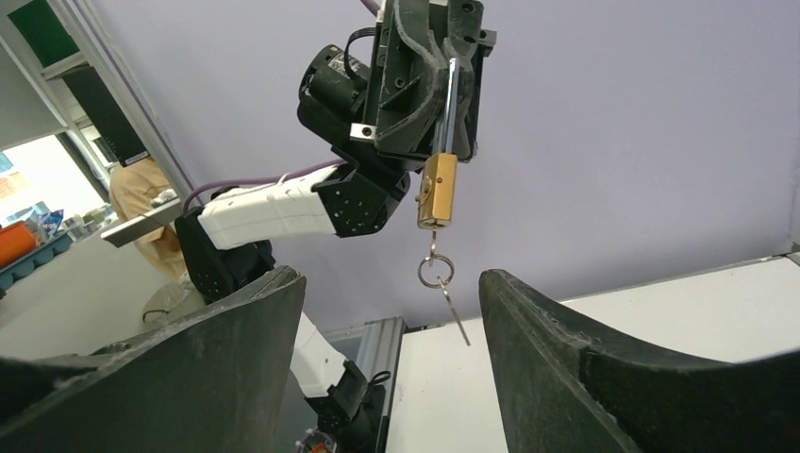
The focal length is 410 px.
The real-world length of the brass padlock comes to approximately 0.030 m.
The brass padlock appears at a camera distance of 0.155 m.
